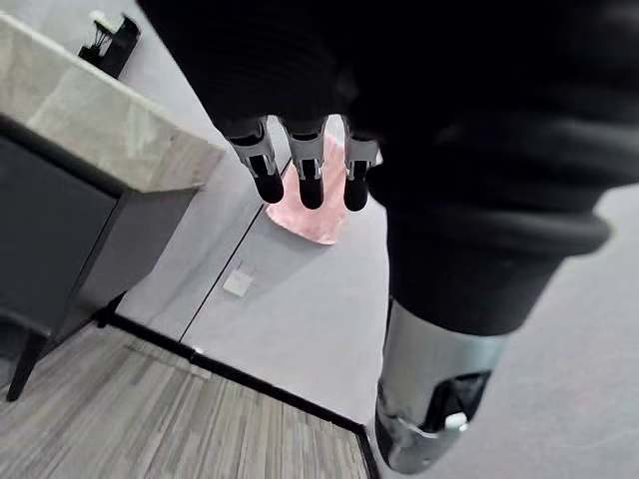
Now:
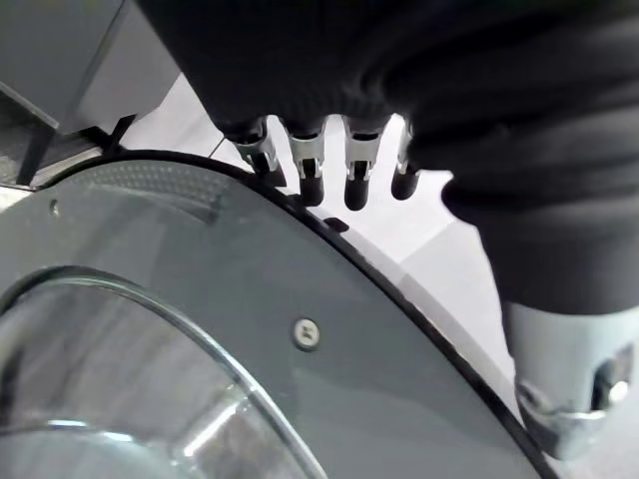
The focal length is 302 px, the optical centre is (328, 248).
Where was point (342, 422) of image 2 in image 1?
out of view
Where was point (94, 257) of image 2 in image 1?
out of view
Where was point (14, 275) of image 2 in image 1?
out of view
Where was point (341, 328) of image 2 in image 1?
out of view
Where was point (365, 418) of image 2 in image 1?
out of view
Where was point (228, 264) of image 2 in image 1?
out of view
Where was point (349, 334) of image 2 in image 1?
out of view
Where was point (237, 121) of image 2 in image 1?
on the gripper
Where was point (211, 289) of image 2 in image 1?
out of view
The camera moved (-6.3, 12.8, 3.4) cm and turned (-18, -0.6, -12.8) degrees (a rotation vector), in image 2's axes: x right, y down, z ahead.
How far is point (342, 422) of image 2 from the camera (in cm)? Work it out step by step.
Same point in image 1: out of view, so can't triangulate
Depth ~ 6.6 cm
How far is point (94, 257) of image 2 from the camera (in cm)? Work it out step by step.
Same point in image 1: out of view, so can't triangulate
Depth ~ 9.1 cm
